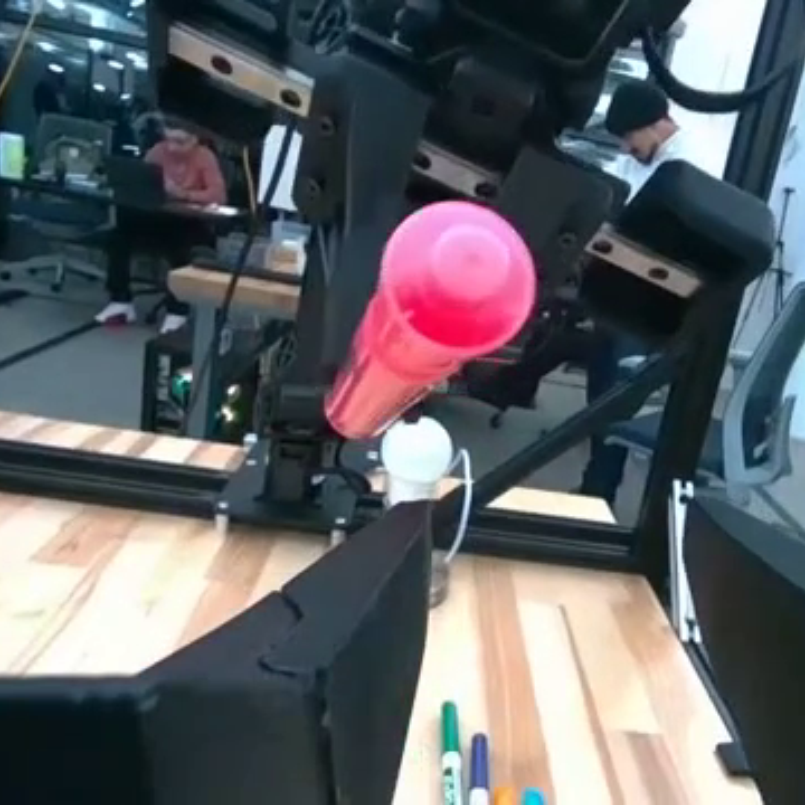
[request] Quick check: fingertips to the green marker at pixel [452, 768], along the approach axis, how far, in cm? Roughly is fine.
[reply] 23cm in the pointing direction.
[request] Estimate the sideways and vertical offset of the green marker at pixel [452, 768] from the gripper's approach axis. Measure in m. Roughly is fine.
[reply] The alignment correction needed for the green marker at pixel [452, 768] in the tool frame is 0.04m to the left and 0.29m down.
